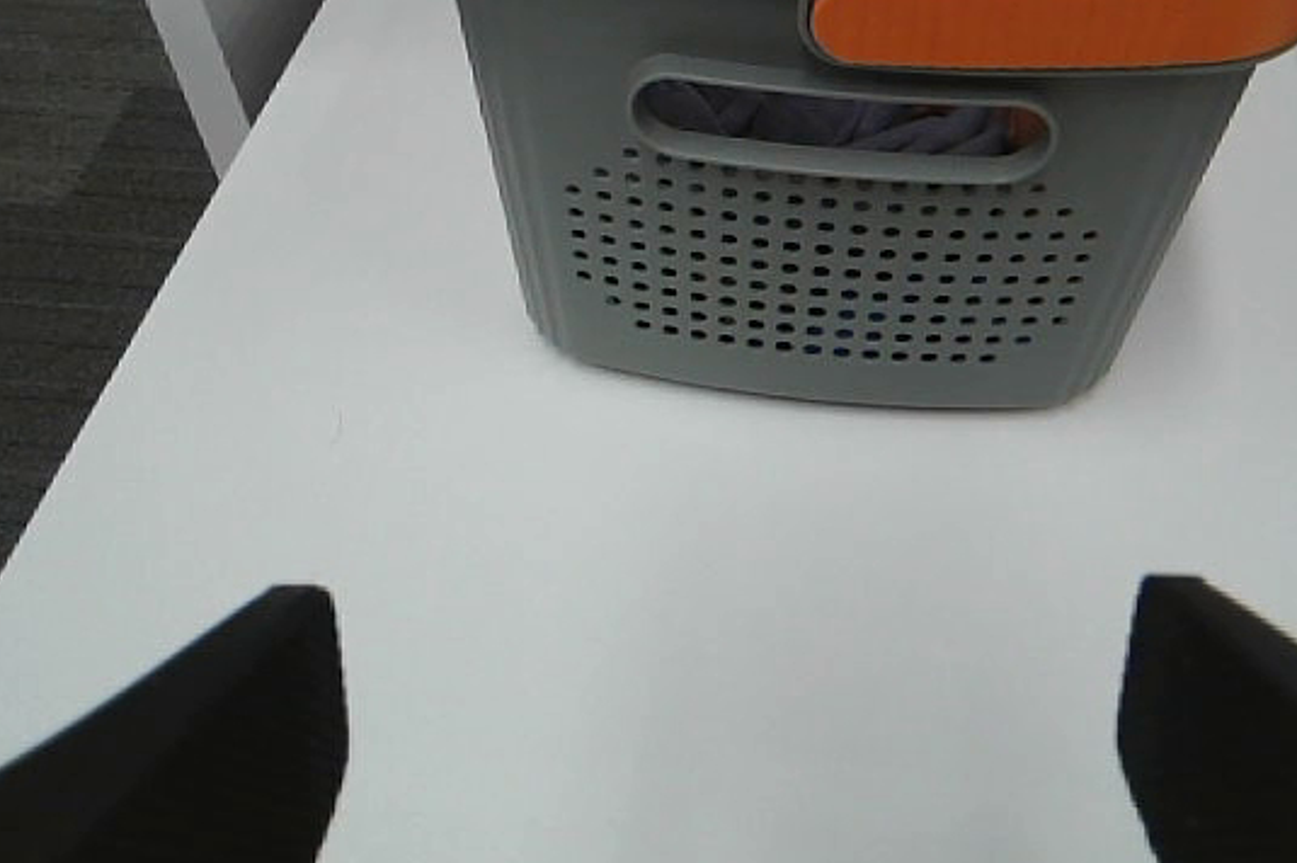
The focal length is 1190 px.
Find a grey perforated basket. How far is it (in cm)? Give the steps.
Location: (815, 272)
Edge pixels: (465, 32), (1139, 298)
Size in pixels = √((1139 - 465)² + (298 - 32)²) = 725 px
True size ≈ 23.5 cm
Distance = focal length · true size / size in pixels = 1190 · 23.5 / 725 = 38.6 cm
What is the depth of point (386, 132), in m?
0.557
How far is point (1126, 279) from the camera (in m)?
0.395
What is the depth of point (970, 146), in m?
0.436
